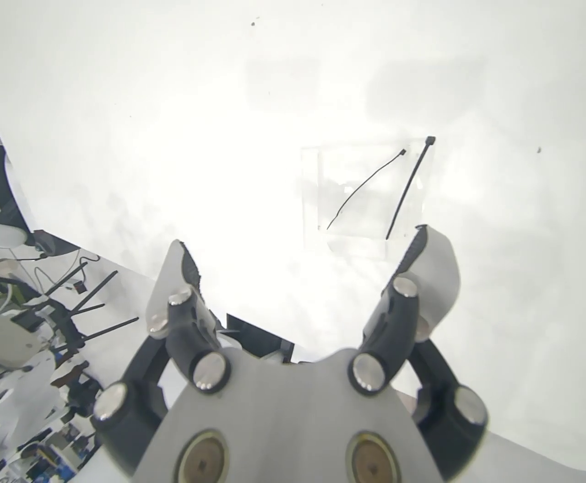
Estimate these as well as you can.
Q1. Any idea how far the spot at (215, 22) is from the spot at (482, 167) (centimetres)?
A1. My estimate is 26.2 centimetres.

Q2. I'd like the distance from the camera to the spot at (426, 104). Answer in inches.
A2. 6.2 inches or so.

